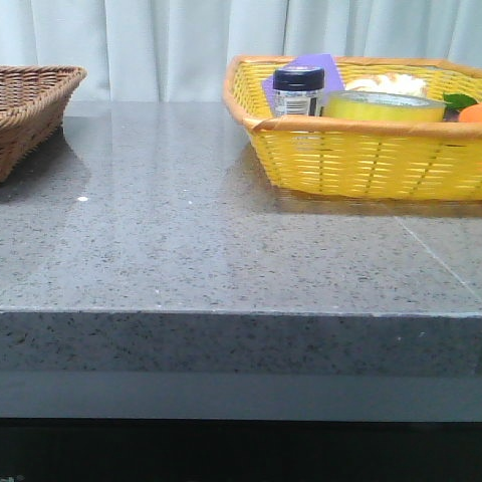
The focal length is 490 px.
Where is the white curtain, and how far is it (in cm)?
(123, 51), 80.0 cm
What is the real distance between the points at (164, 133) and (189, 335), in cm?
68.0
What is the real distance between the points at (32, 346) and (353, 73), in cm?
59.2
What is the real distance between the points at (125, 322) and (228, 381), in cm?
8.0
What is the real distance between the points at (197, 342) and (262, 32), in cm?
66.7
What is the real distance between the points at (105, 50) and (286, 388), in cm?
68.0
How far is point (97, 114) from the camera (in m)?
0.849
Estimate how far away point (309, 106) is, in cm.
47.6
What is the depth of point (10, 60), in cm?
83.6
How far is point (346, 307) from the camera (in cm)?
25.2
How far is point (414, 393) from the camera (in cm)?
29.4
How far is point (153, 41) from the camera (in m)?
0.817
